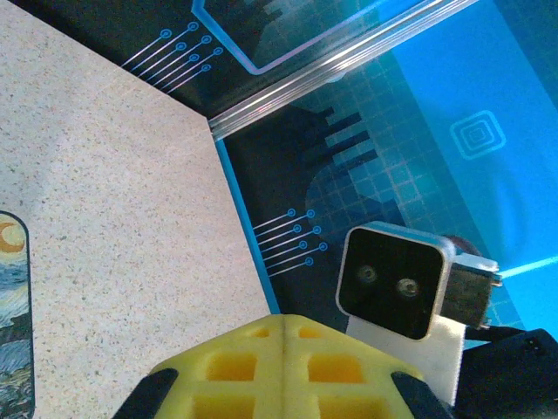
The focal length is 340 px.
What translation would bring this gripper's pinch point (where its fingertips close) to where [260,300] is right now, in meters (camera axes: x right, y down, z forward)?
(-0.037, 0.139, 0.550)

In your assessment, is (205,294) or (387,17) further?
(387,17)

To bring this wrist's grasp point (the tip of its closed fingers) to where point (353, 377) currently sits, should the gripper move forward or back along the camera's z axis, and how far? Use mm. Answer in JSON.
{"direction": "back", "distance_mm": 23}

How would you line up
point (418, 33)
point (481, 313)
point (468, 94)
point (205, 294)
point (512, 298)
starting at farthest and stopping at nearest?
point (418, 33) → point (468, 94) → point (512, 298) → point (205, 294) → point (481, 313)

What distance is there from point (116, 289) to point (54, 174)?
13.4cm

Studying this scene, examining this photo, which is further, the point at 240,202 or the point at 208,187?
the point at 240,202

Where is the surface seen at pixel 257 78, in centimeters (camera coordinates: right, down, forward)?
(-4.4, -27.1, 70.2)

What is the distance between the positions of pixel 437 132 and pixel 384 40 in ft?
0.697

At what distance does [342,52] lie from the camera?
69.4 centimetres

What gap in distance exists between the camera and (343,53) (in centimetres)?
69.4

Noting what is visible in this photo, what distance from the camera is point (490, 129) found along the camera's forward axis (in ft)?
2.013

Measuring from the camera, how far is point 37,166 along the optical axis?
1.079ft

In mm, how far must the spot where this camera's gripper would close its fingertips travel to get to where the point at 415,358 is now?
80

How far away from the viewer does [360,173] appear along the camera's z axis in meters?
0.692

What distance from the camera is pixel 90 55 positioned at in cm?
47.0

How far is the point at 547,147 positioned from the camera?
579 mm

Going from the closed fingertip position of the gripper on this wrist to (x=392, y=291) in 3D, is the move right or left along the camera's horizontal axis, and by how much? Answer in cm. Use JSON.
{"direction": "right", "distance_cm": 4.7}

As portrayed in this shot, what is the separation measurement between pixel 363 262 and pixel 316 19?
58.1cm

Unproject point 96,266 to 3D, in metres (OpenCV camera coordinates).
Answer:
(-0.187, 0.059, 0.345)

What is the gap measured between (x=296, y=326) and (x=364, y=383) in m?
0.024

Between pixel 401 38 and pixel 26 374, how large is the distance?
76.1cm

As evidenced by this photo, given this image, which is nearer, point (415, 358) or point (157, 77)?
point (415, 358)

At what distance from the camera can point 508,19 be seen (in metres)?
0.619

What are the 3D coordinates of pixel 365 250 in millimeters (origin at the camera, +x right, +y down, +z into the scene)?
(38, 18, 149)

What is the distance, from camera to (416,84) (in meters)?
0.668

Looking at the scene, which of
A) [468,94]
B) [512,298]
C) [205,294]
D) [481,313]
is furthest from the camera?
[468,94]

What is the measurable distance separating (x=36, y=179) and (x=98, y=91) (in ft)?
0.610
